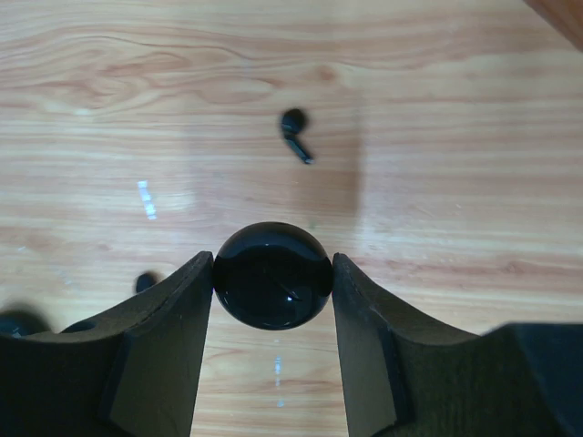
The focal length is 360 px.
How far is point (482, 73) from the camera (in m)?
0.191
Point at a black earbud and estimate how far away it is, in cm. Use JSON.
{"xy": [294, 120], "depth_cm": 20.3}
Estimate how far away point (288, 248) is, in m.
0.133
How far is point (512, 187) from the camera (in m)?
0.203
